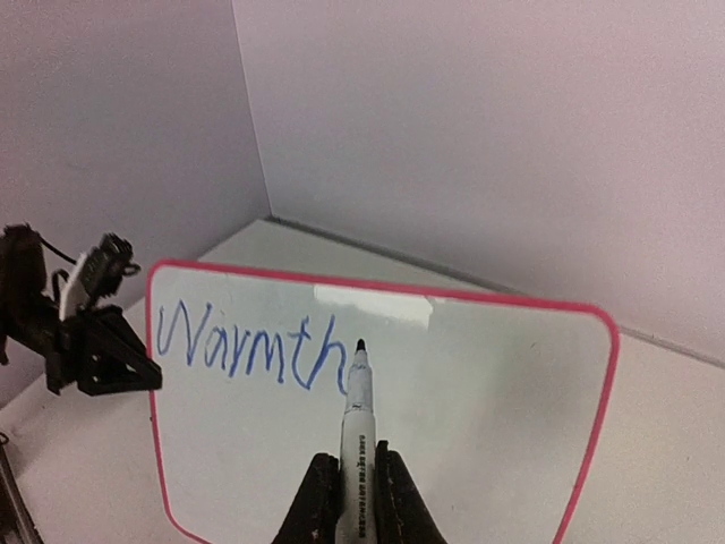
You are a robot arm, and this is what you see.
If I want the fingers aimed exactly at the white marker at (x=359, y=419), how do I shift them without going forward? No need to be exact. Don't use digits.
Left: one millimetre, up: five millimetres.
